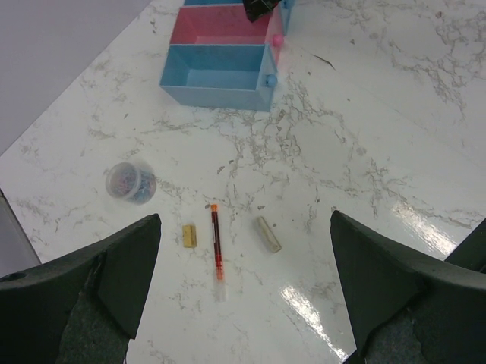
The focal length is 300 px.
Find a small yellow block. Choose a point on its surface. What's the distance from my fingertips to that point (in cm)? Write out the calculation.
Where the fingertips would meet: at (244, 220), depth ~ 14.9 cm
Small yellow block: at (187, 229), depth ~ 44.5 cm
Forward = object depth - fingertip depth = 44.5 - 14.9 = 29.6 cm
Right of the fingertips ~ -8.7 cm
Down from the fingertips ~ 5.1 cm
Straight-line distance = sqrt(forward**2 + right**2 + down**2) = sqrt(29.6**2 + (-8.7)**2 + 5.1**2) = 31.3 cm
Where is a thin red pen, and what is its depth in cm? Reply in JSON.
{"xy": [218, 257], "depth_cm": 43.3}
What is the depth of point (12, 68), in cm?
53.1
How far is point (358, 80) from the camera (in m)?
0.454
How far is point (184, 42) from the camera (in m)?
0.521
